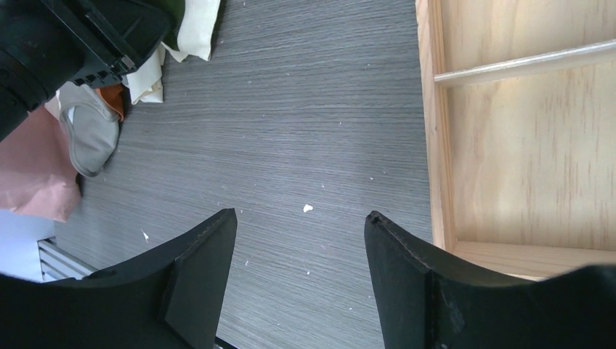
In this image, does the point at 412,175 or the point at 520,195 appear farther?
the point at 412,175

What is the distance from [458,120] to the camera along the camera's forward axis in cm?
20.6

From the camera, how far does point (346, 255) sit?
27.2 cm

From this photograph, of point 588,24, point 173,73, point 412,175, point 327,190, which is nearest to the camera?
point 588,24

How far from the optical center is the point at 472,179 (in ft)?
0.680

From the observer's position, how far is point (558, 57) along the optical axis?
142mm

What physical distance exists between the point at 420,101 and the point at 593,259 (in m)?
0.136

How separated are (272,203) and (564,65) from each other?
0.776 ft

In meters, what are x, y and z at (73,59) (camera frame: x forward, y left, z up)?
(0.230, 0.172, 0.088)

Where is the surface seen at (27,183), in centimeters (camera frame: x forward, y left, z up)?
(45.8, 40.9, -0.7)

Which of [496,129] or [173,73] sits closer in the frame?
[496,129]

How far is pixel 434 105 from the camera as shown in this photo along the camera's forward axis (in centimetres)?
17.1

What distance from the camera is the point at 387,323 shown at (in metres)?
0.112

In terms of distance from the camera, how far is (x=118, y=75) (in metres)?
0.253

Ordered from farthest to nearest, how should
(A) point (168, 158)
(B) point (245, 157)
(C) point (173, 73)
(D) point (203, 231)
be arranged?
(A) point (168, 158)
(C) point (173, 73)
(B) point (245, 157)
(D) point (203, 231)

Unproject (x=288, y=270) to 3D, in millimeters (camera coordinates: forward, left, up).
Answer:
(310, 16, -91)

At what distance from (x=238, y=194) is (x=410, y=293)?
26.2cm

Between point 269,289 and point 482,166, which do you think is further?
point 269,289

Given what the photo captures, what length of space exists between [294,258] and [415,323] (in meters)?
0.226

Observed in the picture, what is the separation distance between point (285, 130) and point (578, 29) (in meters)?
0.206

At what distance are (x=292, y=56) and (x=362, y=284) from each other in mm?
205

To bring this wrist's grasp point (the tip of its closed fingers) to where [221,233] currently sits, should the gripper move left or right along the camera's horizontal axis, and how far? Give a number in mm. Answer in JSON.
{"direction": "left", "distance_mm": 30}

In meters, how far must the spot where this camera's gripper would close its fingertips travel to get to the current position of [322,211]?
0.131

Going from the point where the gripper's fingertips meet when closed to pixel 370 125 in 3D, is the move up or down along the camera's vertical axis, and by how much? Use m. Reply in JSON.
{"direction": "up", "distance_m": 0.059}

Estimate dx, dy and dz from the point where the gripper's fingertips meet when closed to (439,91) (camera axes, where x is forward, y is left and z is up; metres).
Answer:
(0.028, -0.080, 0.067)

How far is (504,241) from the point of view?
0.666 ft

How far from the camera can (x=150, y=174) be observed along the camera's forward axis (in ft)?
1.346
